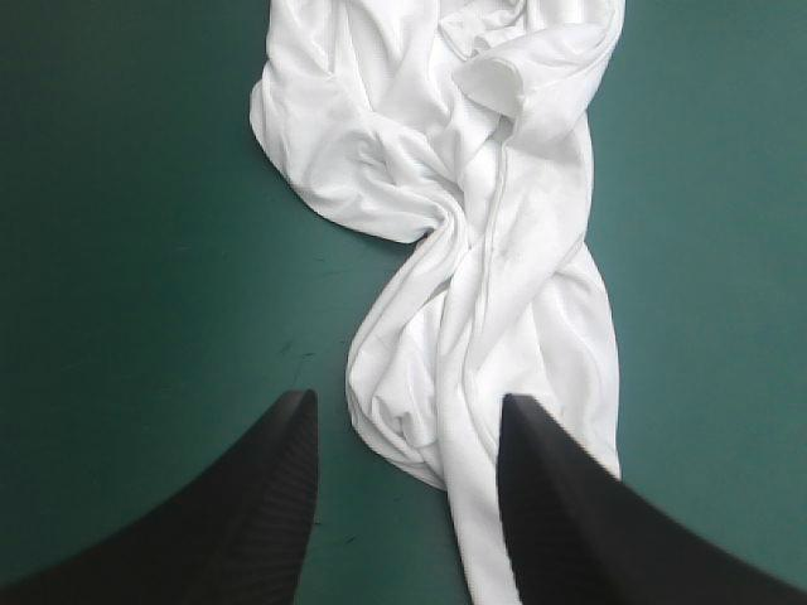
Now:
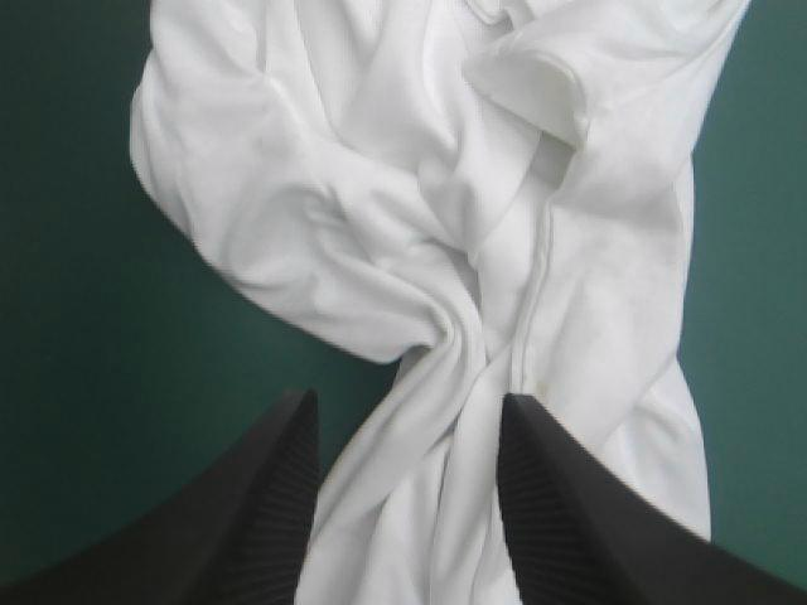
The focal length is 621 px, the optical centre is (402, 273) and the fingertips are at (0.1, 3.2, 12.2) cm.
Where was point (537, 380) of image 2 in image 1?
[501, 249]
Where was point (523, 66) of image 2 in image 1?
[487, 67]
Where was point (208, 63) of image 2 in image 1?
[302, 68]
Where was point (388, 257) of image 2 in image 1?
[407, 183]
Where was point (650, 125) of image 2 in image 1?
[559, 98]
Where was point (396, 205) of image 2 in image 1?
[413, 146]
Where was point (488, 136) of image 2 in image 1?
[468, 111]
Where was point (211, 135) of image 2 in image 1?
[302, 107]
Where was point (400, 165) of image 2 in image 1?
[415, 128]
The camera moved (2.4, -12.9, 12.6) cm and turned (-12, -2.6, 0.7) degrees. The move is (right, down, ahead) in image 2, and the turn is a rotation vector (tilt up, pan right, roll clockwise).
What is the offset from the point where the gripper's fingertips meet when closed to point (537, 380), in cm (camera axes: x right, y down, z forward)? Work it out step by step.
Match in image 1: (501, 249)
Lens distortion: small
Without the rotation = (501, 249) rotated by (12, 2.6, -0.7) degrees = (533, 113)
Disparity in y = 113 − 380 = -267 px
Pixels from centre = 113 − 273 = -160 px
Depth = (focal length × move down − pixels from centre × move ahead) ÷ disparity = (621 × (-12.9) − (-160) × 12.6) ÷ (-267) = (-8010.9 − (-2016)) ÷ (-267) = -5994.9 ÷ (-267) = 22.5 cm
Right of the camera = (x − centre x) × depth ÷ focal length = (537 − 402) × 22.5 ÷ 621 = 4.9 cm
Down from the camera = (y − centre y) × depth ÷ focal length = (380 − 273) × 22.5 ÷ 621 = 3.9 cm
Offset = (right, down, depth) − fingertips = (4.9, 3.9, 22.5) − (0.1, 3.2, 12.2) = (4.8, 0.7, 10.3) cm
If I closed now, would that point be between the fingertips? no
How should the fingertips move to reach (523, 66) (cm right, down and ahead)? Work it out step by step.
Match in image 1: (487, 67)
Lens distortion: small
Without the rotation = (487, 67) rotated by (12, 2.6, -0.7) degrees = (522, -94)
Disparity in y = -94 − 66 = -160 px
Pixels from centre = -94 − 273 = -367 px
Depth = (focal length × move down − pixels from centre × move ahead) ÷ disparity = (621 × (-12.9) − (-367) × 12.6) ÷ (-160) = (-8010.9 − (-4624.2)) ÷ (-160) = -3386.7 ÷ (-160) = 21.2 cm
Right of the camera = (x − centre x) × depth ÷ focal length = (523 − 402) × 21.2 ÷ 621 = 4.1 cm
Down from the camera = (y − centre y) × depth ÷ focal length = (66 − 273) × 21.2 ÷ 621 = -7.1 cm
Offset = (right, down, depth) − fingertips = (4.1, -7.1, 21.2) − (0.1, 3.2, 12.2) = (4.0, -10.3, 9.0) cm
If I closed now, would that point be between the fingertips? no
